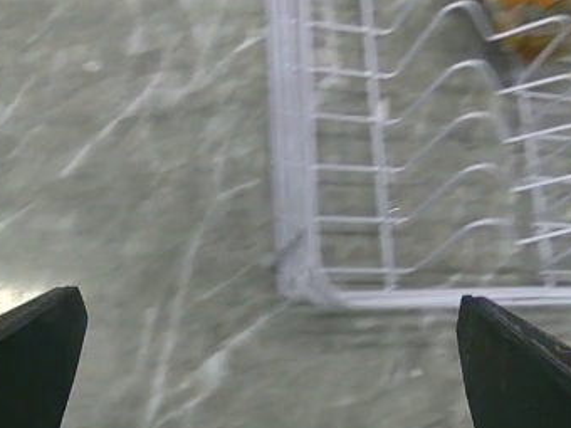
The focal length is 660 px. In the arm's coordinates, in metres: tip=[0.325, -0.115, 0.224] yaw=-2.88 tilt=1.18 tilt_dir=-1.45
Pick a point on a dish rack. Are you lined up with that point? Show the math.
Dish rack: at (449, 170)
Going straight down, the gripper lands at: (151, 364)
Offset right in the image ≈ 0.182 m
Offset up in the image ≈ 0.130 m
Image right, in the arm's axes = (cos(yaw), sin(yaw)) = (cos(-2.88), sin(-2.88)) = (-0.966, -0.259)
Image up, in the arm's axes = (-sin(yaw), cos(yaw)) = (0.259, -0.966)
Move = offset right · image right + offset up · image up = 0.182 · (-0.966, -0.259) + 0.130 · (0.259, -0.966) = (-0.142, -0.173) m
Target = tip + move = (0.325, -0.115) + (-0.142, -0.173) = (0.183, -0.288) m
Distance to move = √((-0.142)² + (-0.173)²) = 0.224 m
Lined up (within 0.02 m)? 0.224 ≥ 0.02, so no
